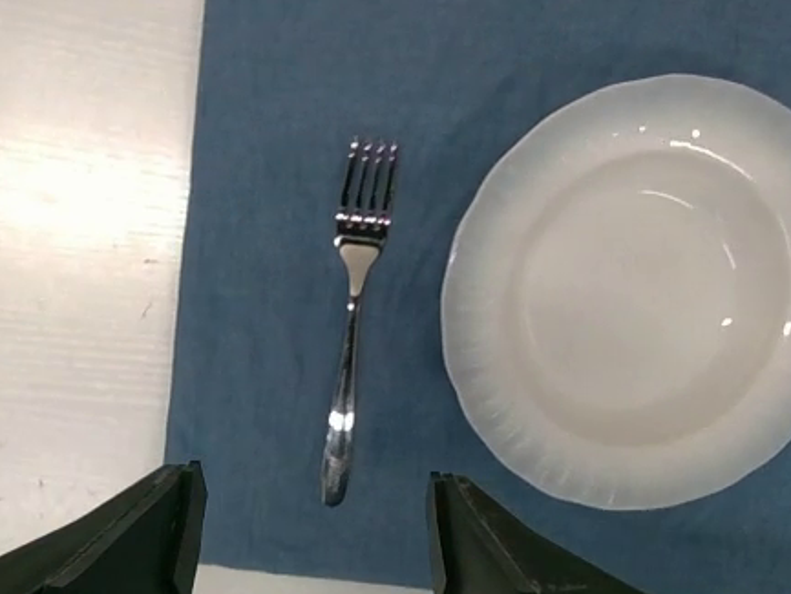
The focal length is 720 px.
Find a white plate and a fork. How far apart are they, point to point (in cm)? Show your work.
White plate: at (654, 289), depth ≈ 37.0 cm
Fork: at (366, 198), depth ≈ 35.5 cm
Difference across the image ≈ 15.6 cm
Depth difference = 37.0 − 35.5 = 1.5 cm
Total distance = √(difference across the image² + depth difference²) = √(15.6² + 1.5²) = 15.7 cm
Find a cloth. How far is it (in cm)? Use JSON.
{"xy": [442, 59], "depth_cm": 33.9}
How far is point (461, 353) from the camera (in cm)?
34.7
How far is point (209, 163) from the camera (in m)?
0.346
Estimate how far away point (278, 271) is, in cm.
36.2
